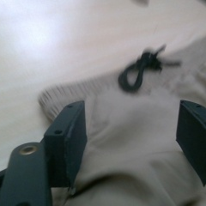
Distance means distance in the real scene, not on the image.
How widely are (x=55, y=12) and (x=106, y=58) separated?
123 mm

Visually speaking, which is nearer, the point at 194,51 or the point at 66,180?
the point at 66,180

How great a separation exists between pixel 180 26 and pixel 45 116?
0.353 metres

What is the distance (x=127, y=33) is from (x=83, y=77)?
14.2 centimetres

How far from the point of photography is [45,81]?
0.719 ft

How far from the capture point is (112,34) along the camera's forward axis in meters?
0.308

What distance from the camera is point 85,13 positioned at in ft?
1.075

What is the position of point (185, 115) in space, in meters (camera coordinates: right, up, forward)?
(0.042, -0.006, 0.092)

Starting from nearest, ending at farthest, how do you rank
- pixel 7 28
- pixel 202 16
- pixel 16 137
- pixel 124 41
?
pixel 16 137, pixel 7 28, pixel 124 41, pixel 202 16

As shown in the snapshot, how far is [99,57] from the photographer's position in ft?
0.878

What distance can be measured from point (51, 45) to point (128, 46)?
0.395 ft

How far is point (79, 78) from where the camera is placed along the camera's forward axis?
0.768ft

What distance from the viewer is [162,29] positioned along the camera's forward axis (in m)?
0.364

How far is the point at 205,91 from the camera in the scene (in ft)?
0.896

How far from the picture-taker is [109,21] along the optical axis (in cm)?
33.0

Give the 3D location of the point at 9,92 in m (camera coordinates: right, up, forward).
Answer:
(-0.097, 0.011, 0.200)

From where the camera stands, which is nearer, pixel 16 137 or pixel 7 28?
pixel 16 137
